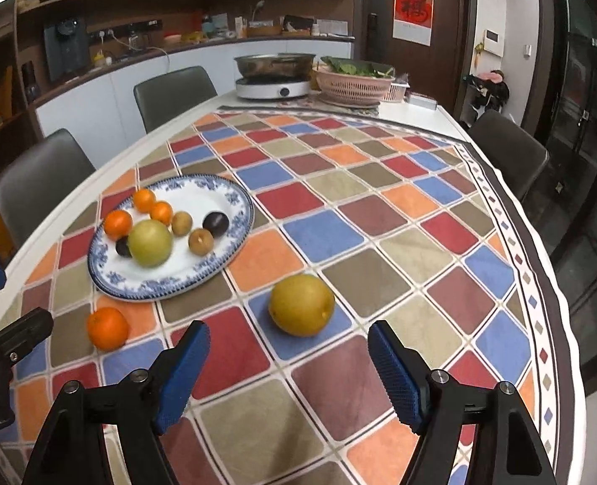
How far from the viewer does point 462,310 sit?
214 millimetres

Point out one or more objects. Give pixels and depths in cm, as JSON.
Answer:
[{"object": "big green-yellow fruit", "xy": [150, 243], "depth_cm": 22.6}, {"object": "steel pan", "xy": [275, 71], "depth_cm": 64.2}, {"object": "loose orange", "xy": [108, 328], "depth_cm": 16.4}, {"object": "yellow pear-like fruit", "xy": [301, 305], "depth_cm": 17.7}, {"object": "blue-rimmed white plate", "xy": [176, 279], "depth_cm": 22.5}]

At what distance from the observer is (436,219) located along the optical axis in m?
0.314

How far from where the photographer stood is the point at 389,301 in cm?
22.5

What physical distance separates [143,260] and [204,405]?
0.505 feet

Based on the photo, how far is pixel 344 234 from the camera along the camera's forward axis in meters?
0.286

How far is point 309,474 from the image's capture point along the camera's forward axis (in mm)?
121

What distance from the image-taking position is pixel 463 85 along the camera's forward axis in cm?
151.8

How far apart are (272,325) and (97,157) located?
112.9 centimetres

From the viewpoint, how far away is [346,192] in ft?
1.134

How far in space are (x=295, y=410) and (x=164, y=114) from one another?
96.9 cm

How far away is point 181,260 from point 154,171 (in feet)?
0.841

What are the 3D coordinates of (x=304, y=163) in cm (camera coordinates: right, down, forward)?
(1.0, -12.7, 40.4)

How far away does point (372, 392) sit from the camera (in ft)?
0.542

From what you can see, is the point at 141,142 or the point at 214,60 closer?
the point at 141,142

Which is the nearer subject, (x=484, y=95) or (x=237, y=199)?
(x=237, y=199)

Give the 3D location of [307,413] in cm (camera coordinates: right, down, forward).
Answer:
(0.7, 12.1, 15.5)

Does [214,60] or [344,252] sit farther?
[214,60]
